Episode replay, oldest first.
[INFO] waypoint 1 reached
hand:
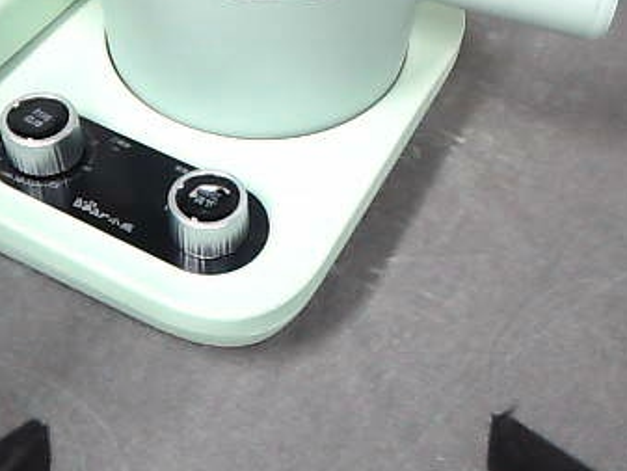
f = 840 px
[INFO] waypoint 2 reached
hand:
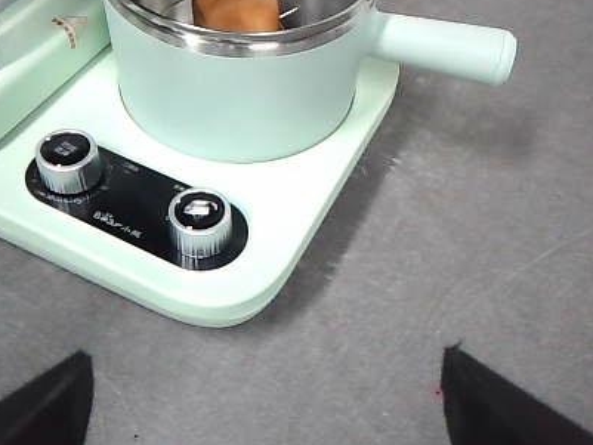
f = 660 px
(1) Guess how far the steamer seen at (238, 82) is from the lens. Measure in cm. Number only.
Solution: 34.4
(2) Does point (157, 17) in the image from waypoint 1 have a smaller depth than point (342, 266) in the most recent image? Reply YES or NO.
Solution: YES
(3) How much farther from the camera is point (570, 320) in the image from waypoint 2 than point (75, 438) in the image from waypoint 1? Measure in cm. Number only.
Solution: 6.1
